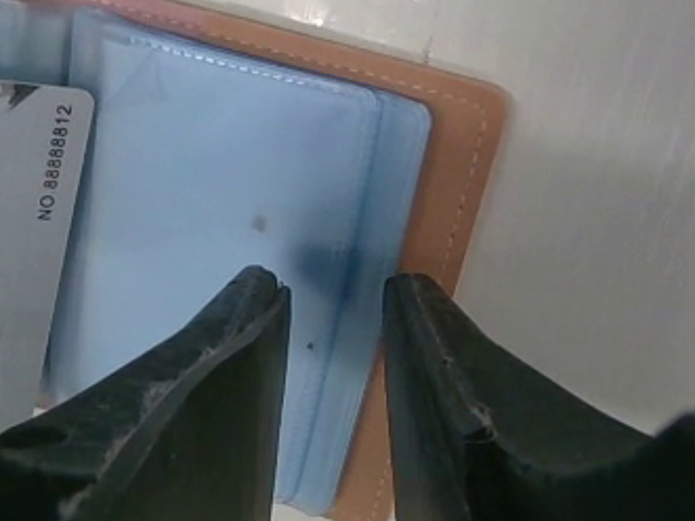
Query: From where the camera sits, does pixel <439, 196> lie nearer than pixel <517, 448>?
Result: No.
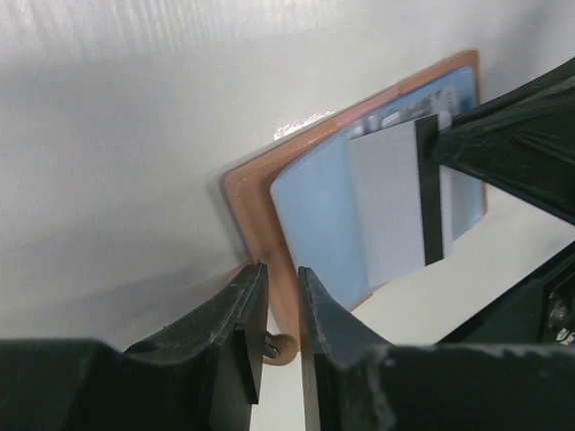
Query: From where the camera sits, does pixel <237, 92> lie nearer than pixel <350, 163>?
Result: Yes.
